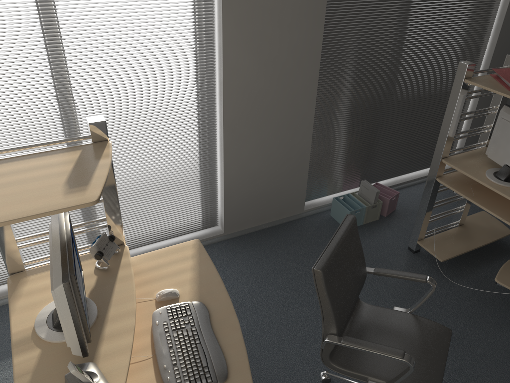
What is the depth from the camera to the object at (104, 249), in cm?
211.2
